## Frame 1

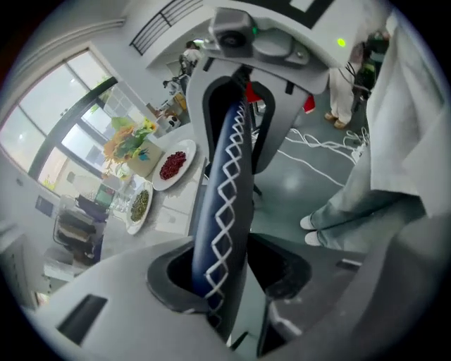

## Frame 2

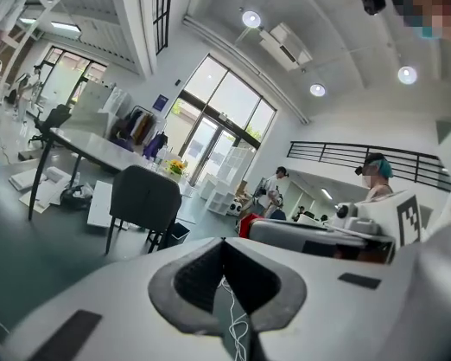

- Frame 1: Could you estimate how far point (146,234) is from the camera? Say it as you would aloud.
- nineteen centimetres
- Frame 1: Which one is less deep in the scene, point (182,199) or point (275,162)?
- point (182,199)
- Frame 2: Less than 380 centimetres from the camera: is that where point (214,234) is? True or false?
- true
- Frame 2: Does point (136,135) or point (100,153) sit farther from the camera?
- point (136,135)
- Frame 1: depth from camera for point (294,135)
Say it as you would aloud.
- one hundred two centimetres
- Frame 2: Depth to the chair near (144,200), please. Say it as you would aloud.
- sixty-eight centimetres
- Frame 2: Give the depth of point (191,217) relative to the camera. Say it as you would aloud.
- two hundred thirty centimetres
